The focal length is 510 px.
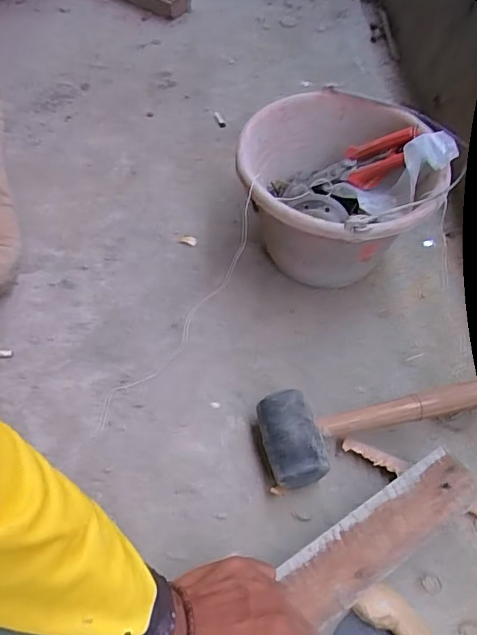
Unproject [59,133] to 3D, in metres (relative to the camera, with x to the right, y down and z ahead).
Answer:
(-0.299, -0.308, 0.850)

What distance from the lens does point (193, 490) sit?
1.732ft

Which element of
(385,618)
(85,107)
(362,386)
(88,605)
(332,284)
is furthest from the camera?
(85,107)

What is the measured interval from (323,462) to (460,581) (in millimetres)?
170

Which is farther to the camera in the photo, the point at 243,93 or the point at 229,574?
the point at 243,93

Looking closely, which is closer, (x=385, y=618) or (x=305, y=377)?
(x=385, y=618)

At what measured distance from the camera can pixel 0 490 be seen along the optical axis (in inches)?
8.91

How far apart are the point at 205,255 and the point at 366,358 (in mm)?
256

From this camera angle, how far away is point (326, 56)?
1101 millimetres

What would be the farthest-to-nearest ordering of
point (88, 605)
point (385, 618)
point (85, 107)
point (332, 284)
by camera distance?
point (85, 107)
point (332, 284)
point (385, 618)
point (88, 605)

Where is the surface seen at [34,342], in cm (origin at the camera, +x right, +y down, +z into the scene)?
(-24.9, 3.1, 62.3)

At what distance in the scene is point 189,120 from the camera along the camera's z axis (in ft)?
2.954

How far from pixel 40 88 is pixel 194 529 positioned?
80.9 cm

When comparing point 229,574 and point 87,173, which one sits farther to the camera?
point 87,173

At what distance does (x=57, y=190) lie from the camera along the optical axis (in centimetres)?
76.9

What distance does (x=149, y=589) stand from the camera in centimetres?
30.9

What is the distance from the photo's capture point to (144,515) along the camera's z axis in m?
0.516

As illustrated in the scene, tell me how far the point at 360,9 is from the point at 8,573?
1404mm

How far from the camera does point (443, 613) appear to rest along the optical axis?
0.470 metres

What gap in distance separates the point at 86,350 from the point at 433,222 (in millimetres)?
527

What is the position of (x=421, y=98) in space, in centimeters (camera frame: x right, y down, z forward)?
(36.1, -43.3, 100.6)

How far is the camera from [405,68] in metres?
1.098

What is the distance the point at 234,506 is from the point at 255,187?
33.9cm
